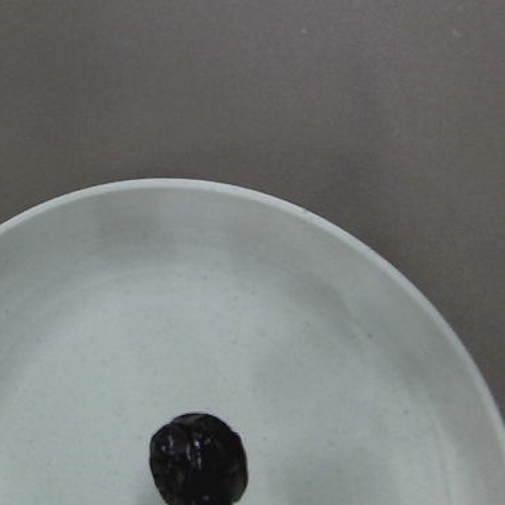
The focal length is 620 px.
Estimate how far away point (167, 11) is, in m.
0.232
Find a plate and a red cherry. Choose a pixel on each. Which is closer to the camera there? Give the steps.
Plate: at (12, 336), depth ≈ 20.8 cm
Red cherry: at (199, 464), depth ≈ 16.0 cm
Depths: 16.0 < 20.8
Answer: red cherry
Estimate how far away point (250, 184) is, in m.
0.218
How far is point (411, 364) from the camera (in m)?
0.187
